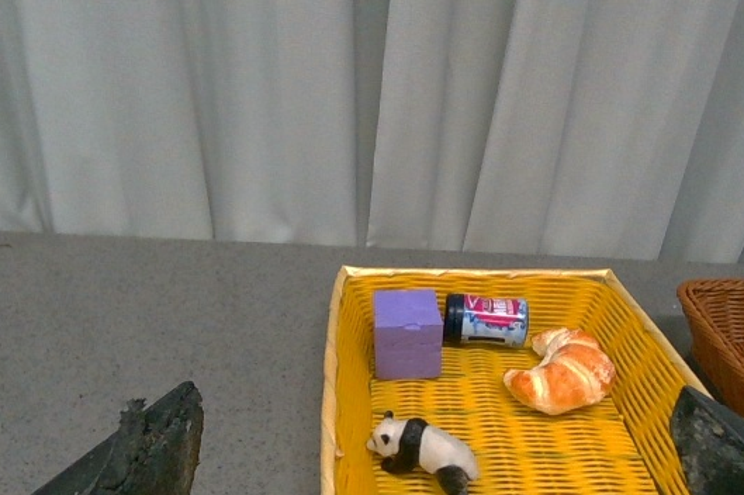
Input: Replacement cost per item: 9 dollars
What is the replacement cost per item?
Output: The replacement cost is 9 dollars per item.
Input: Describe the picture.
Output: A yellow basket holding a purple block, a can, a croissant and a toy panda sits on a grey speckled surface in front of a pale curtain, with a brown basket at the right and dark gripper fingers at the edges.
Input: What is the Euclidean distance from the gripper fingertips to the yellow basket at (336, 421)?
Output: 292 millimeters
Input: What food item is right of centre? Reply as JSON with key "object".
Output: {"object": "croissant"}
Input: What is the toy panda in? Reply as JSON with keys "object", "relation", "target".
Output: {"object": "toy panda", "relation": "in", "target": "yellow basket"}
